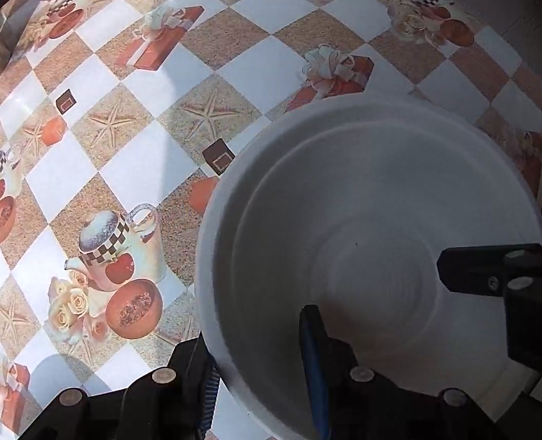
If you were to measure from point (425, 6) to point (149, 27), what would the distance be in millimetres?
303

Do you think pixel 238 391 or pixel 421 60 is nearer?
pixel 238 391

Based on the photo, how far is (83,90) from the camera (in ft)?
0.808

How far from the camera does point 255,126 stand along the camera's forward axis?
0.238 m

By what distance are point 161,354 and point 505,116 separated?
1.255 ft

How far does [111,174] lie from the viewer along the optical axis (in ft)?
0.760

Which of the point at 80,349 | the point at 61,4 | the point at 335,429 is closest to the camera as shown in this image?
the point at 335,429

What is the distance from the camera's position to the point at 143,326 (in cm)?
21.2

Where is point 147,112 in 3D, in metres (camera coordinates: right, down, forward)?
(-0.103, -0.091, 0.241)

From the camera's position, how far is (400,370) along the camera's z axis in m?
0.121

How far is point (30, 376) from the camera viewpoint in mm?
199

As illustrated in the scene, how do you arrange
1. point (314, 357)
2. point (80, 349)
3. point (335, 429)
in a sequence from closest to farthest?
point (335, 429), point (314, 357), point (80, 349)

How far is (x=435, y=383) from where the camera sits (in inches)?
4.48

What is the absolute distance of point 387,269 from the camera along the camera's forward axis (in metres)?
0.131

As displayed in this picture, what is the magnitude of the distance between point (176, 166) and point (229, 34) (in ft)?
0.453

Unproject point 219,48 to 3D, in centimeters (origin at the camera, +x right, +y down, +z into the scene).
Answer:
(-4.5, -15.5, 25.3)

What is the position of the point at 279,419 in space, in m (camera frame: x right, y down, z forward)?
(0.003, 0.067, 0.091)

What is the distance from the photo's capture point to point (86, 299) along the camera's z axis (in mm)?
214

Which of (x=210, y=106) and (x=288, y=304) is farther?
(x=210, y=106)

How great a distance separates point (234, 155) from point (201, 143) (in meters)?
0.029

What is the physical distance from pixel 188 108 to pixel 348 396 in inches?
9.28

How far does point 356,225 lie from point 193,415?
0.097m

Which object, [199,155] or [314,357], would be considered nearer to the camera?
[314,357]
